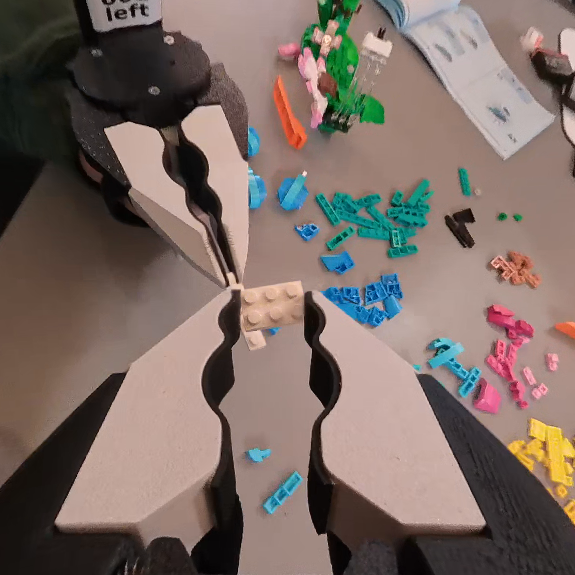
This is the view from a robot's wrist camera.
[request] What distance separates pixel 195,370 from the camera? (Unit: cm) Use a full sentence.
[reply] The range from the camera to pixel 195,370 is 9.4 centimetres.
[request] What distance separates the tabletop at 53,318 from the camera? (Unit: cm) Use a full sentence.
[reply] The range from the camera to the tabletop at 53,318 is 26.5 centimetres.
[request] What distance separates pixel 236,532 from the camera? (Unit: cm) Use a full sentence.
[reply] The range from the camera to pixel 236,532 is 25.0 centimetres.
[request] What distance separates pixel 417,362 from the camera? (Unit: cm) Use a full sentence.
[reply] The range from the camera to pixel 417,362 is 35.1 centimetres.
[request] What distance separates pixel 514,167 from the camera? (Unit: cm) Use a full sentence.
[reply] The range from the camera to pixel 514,167 is 49.6 centimetres.
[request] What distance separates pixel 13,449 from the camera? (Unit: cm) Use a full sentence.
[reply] The range from the camera to pixel 13,449 is 22.9 centimetres.
